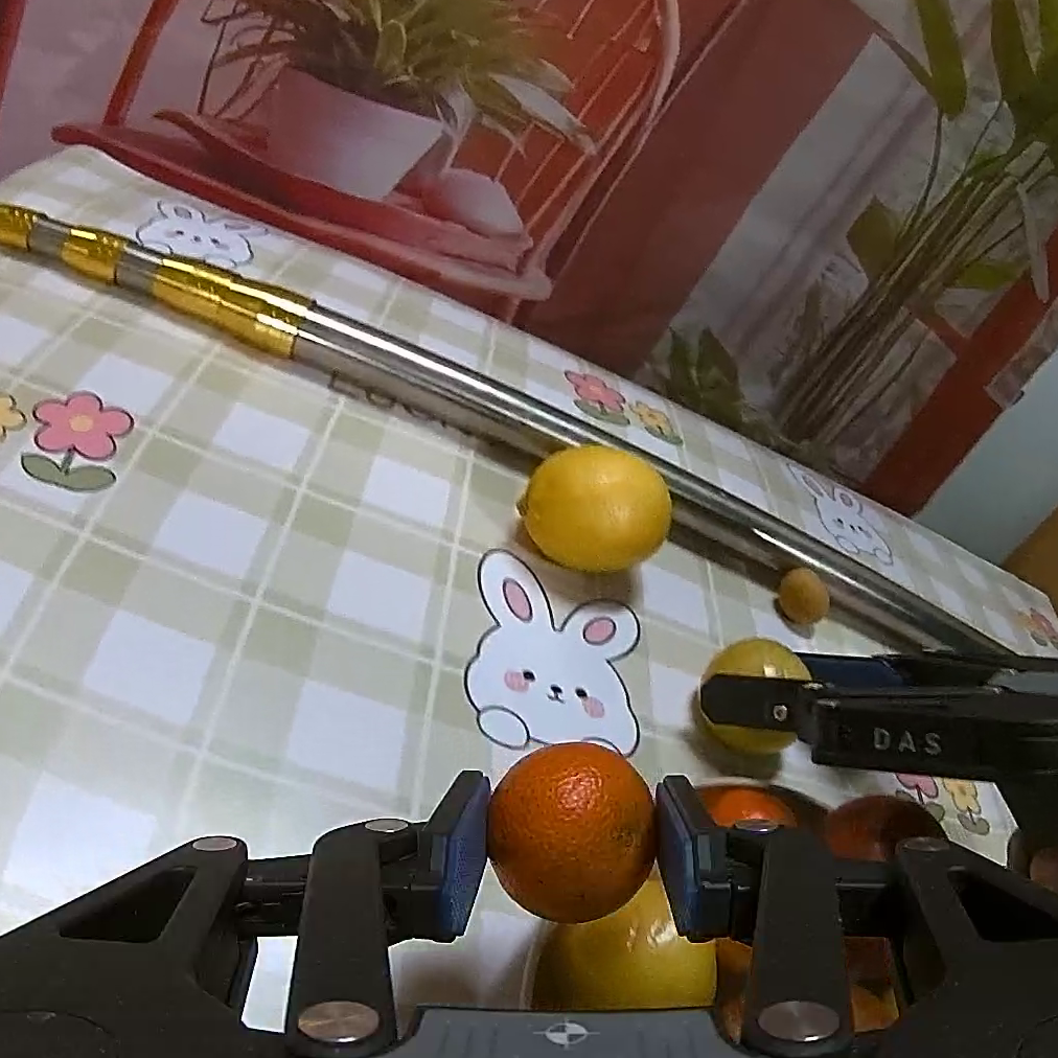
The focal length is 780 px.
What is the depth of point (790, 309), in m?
0.665
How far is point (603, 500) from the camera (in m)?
0.301
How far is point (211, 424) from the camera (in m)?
0.280
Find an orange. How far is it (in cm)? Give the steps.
Position in the image: (569, 835)
Endpoints: (571, 743), (571, 922)
Apparent span = 922 - 743 = 179 px
True span ~ 3.2 cm
Distance from the camera = focal length * true span / apparent span = 780 * 3.2 / 179 = 13.9 cm
